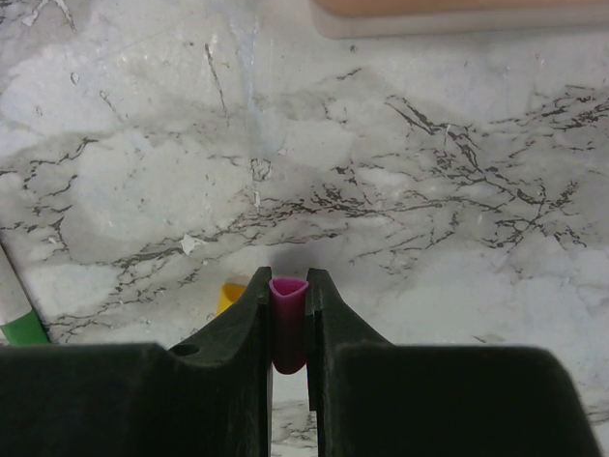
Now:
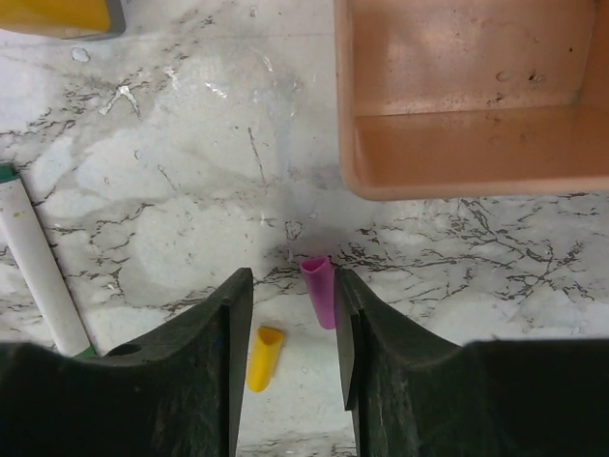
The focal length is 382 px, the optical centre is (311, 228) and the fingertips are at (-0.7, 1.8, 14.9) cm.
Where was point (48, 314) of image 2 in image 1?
out of view
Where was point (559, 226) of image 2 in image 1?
[553, 163]
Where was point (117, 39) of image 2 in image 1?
out of view
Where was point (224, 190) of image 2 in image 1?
[180, 122]
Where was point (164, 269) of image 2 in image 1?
[114, 218]
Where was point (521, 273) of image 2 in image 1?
[511, 218]
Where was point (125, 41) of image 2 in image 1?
out of view
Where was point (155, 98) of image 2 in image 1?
[91, 4]
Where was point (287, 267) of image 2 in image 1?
[254, 213]
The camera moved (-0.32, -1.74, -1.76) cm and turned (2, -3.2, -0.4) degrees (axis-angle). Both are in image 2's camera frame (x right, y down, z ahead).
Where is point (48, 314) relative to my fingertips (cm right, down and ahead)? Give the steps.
Same point in image 1: out of view, so can't triangulate
Depth: about 17.0 cm
Right of the camera: about -11.9 cm
Down from the camera: about 3.9 cm
From the fingertips = (right, down, depth) - fingertips = (-11.9, 3.9, 17.0) - (-0.7, 1.8, 14.9) = (-11.2, 2.1, 2.1) cm
Between the fingers? no
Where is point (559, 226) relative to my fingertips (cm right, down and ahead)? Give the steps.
Same point in image 1: (553, 163)
Lens distortion: small
With the camera's turn undone = (553, 163) rotated by (-2, 3.2, 0.4) degrees = (583, 176)
Parallax in y = 176 - 226 = -50 px
Pixels from centre = 176 - 228 = -52 px
Depth = (focal length * move down - pixels from centre * move ahead) / parallax = (382 * (-1.74) - (-52) * (-1.76)) / (-50) = (-664.68 - 91.52) / (-50) = -756.2 / (-50) = 15.1 cm
Right of the camera = (x - centre x) * depth / focal length = (559 - 311) * 15.1 / 382 = 9.8 cm
Down from the camera = (y - centre y) * depth / focal length = (226 - 228) * 15.1 / 382 = -0.1 cm
From the fingertips = (right, down, depth) - fingertips = (9.8, -0.1, 15.1) - (-0.7, 1.8, 14.9) = (10.5, -1.9, 0.2) cm
Between the fingers? no
